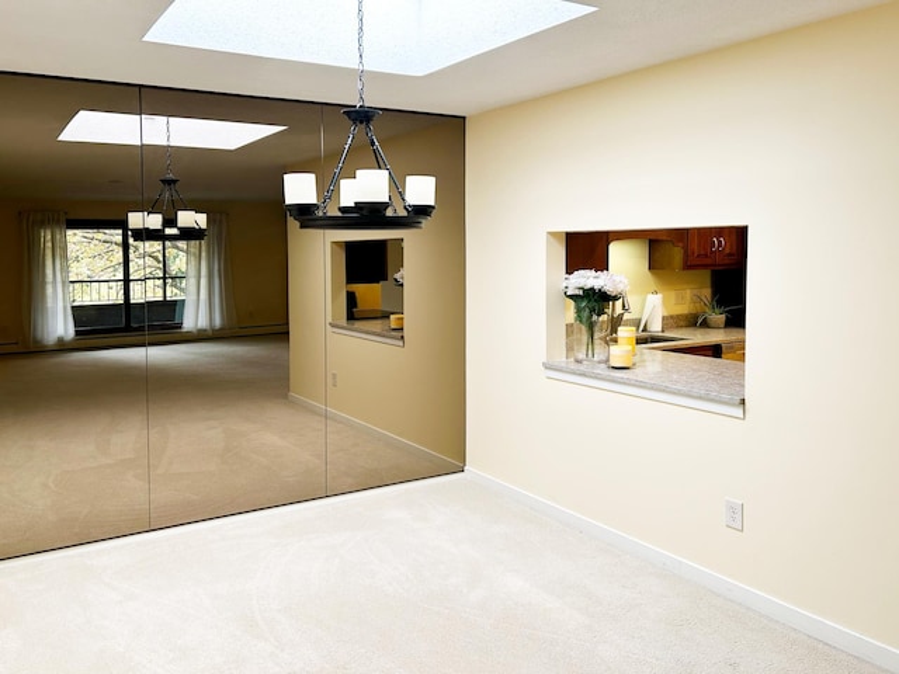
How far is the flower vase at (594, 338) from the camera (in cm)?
450.4
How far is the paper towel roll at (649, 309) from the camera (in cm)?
584.4
